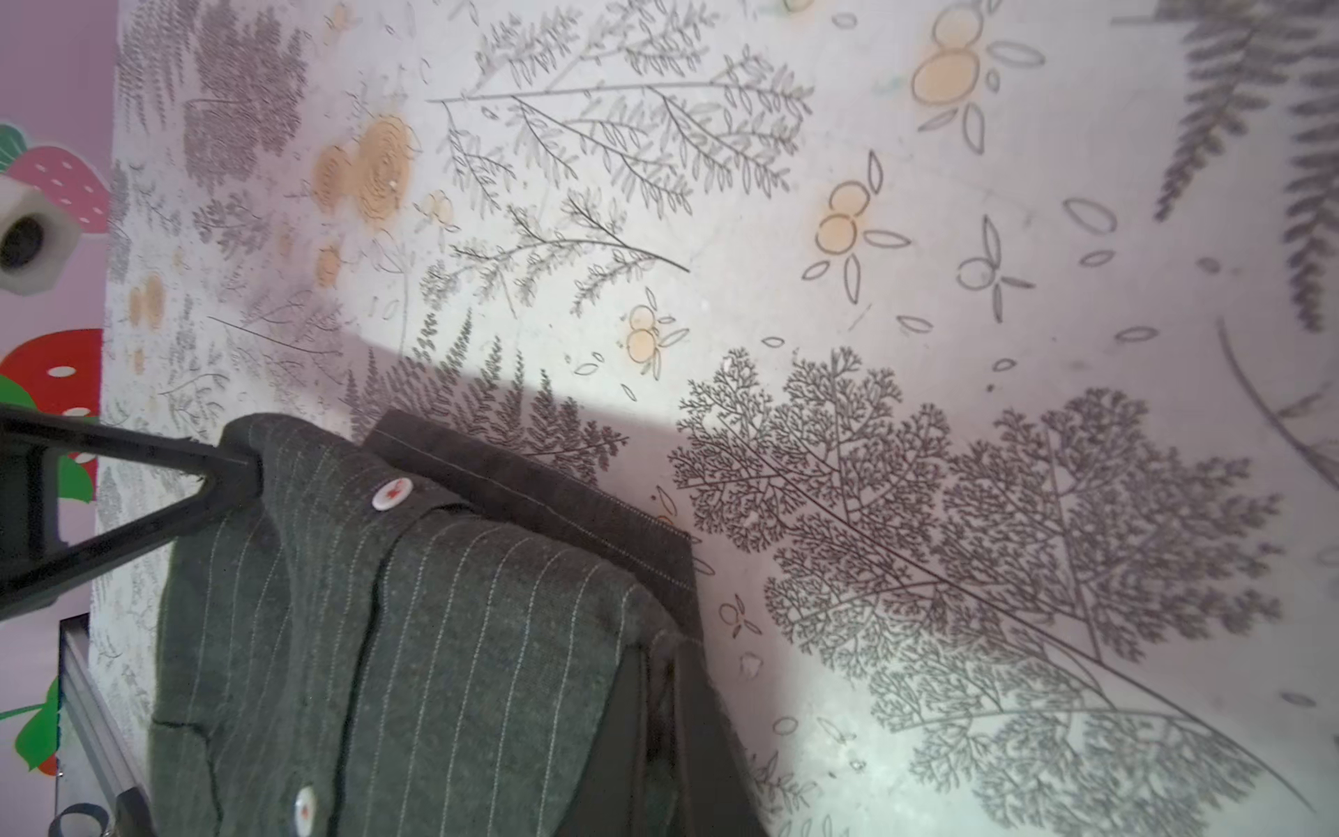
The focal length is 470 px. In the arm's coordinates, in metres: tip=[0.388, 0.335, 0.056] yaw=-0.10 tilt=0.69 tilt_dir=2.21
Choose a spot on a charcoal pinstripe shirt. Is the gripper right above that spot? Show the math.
Charcoal pinstripe shirt: pixel (388, 655)
Where the gripper would land: (732, 600)
Offset right in the image ≈ -0.076 m
Offset up in the image ≈ -0.010 m
Image right, in the arm's axes = (cos(yaw), sin(yaw)) = (cos(-0.10), sin(-0.10)) = (0.995, -0.100)
Image up, in the arm's axes = (-sin(yaw), cos(yaw)) = (0.100, 0.995)
Move = offset right · image right + offset up · image up = -0.076 · (0.995, -0.100) + (-0.010) · (0.100, 0.995) = (-0.077, -0.002) m
New position = tip + move = (0.388, 0.335) + (-0.077, -0.002) = (0.311, 0.333) m
Distance to move = √((-0.077)² + (-0.002)²) = 0.077 m
Lined up (within 0.02 m)? 0.077 ≥ 0.02, so no
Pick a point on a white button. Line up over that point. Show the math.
White button: pixel (392, 492)
Where the gripper would land: (732, 600)
Offset right in the image ≈ -0.085 m
Offset up in the image ≈ 0.029 m
Image right, in the arm's axes = (cos(yaw), sin(yaw)) = (cos(-0.10), sin(-0.10)) = (0.995, -0.100)
Image up, in the arm's axes = (-sin(yaw), cos(yaw)) = (0.100, 0.995)
Move = offset right · image right + offset up · image up = -0.085 · (0.995, -0.100) + 0.029 · (0.100, 0.995) = (-0.082, 0.037) m
New position = tip + move = (0.388, 0.335) + (-0.082, 0.037) = (0.306, 0.372) m
Distance to move = √((-0.082)² + 0.037²) = 0.090 m
Already lined up (within 0.02 m)? 0.090 ≥ 0.02, so no
